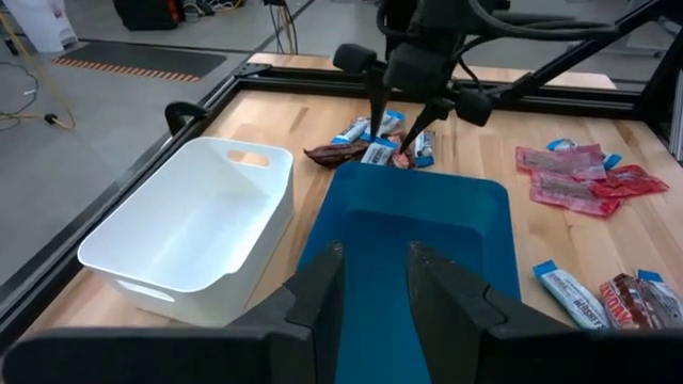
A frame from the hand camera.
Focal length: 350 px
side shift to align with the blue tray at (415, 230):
right: 7.3 cm
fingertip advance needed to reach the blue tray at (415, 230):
27.2 cm
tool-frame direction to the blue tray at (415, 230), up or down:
down
